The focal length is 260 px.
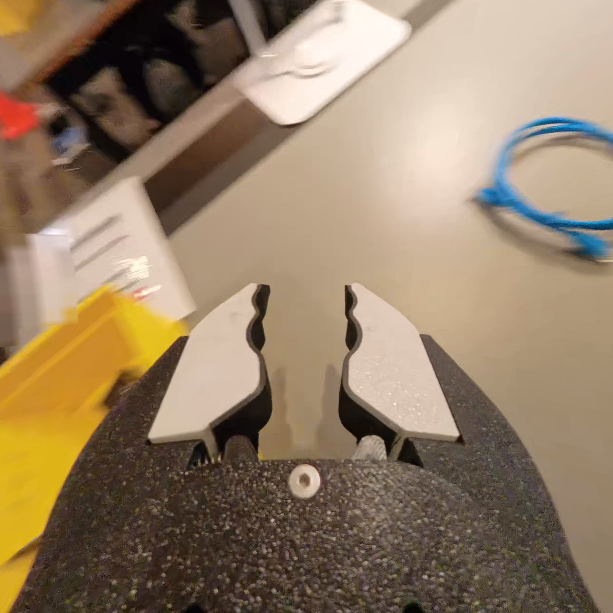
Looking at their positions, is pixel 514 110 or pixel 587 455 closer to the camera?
pixel 587 455

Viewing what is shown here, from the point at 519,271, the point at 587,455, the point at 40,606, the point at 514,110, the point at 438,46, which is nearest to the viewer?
the point at 40,606

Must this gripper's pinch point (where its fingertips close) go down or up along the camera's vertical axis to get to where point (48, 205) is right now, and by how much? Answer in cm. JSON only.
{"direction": "up", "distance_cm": 73.6}

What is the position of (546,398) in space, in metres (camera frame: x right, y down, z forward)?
(0.209, 0.080, 0.224)

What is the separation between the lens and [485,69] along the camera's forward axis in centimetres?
32.5

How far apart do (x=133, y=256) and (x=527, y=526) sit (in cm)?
46.0

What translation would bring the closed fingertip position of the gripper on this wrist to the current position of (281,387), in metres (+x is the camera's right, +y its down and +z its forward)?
(-0.027, 0.099, 0.138)

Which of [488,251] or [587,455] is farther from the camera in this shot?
[488,251]

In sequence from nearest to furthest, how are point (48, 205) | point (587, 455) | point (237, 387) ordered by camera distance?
1. point (237, 387)
2. point (587, 455)
3. point (48, 205)

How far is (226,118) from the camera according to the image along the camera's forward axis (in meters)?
0.411

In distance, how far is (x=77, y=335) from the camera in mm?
259

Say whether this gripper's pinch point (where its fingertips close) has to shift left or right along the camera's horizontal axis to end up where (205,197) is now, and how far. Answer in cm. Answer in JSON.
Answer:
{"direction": "left", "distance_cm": 14.8}

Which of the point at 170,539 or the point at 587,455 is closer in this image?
the point at 170,539

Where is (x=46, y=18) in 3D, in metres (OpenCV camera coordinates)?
(-1.066, -1.182, 1.055)

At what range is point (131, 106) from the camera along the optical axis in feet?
6.474

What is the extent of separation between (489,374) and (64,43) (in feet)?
5.490

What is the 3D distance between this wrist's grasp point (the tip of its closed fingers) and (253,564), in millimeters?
115

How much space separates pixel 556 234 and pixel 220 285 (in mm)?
371

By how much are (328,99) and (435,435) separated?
447 millimetres

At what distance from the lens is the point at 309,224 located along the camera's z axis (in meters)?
0.326

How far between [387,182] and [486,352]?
0.222 metres

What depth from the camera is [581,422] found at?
0.215 meters

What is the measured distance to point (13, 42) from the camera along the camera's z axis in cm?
106.8

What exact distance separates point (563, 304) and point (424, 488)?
292 mm

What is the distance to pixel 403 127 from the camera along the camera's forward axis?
331 mm

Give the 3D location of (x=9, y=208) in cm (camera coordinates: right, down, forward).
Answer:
(-230.8, -76.0, 199.8)

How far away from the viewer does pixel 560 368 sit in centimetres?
22.8
